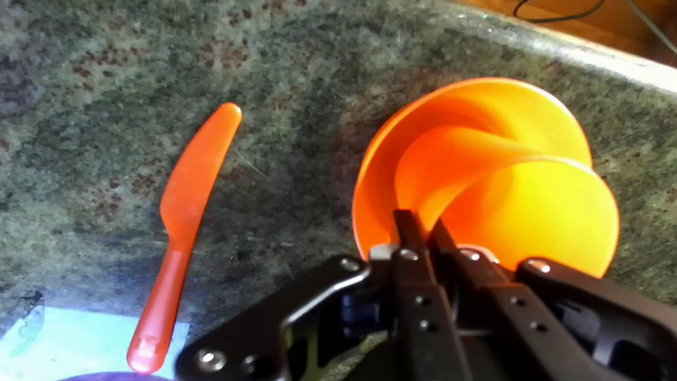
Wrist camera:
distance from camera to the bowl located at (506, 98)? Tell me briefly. Its depth is about 19.7cm.
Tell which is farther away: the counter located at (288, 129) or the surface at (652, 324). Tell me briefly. The more distant is the counter located at (288, 129).
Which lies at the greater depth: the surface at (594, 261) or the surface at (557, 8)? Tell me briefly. The surface at (557, 8) is more distant.
